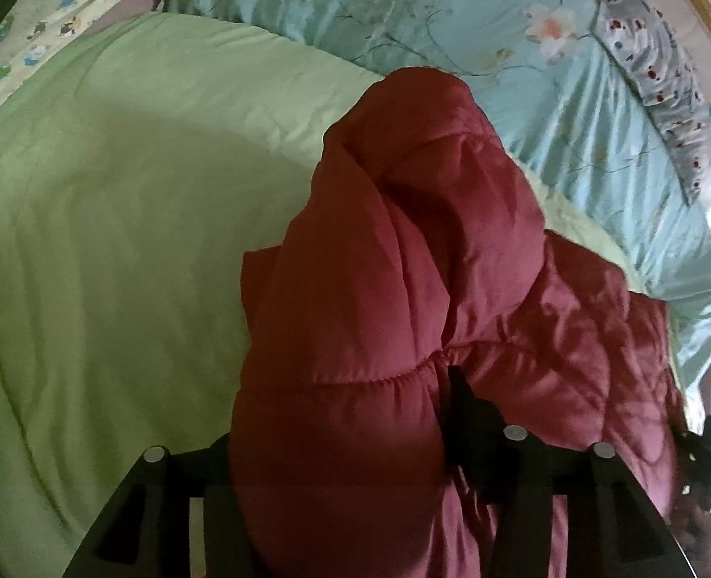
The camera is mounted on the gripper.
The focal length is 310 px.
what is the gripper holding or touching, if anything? a dark red padded fabric item
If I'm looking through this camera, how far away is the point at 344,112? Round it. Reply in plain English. That's 35 centimeters.
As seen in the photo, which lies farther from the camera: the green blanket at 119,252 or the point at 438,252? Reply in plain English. The green blanket at 119,252, it's more distant.
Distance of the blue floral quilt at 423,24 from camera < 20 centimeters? No.
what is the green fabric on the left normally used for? covering a bed
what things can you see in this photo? red padded fabric, green bedding, blue floral fabric, patterned cloths, black grippers
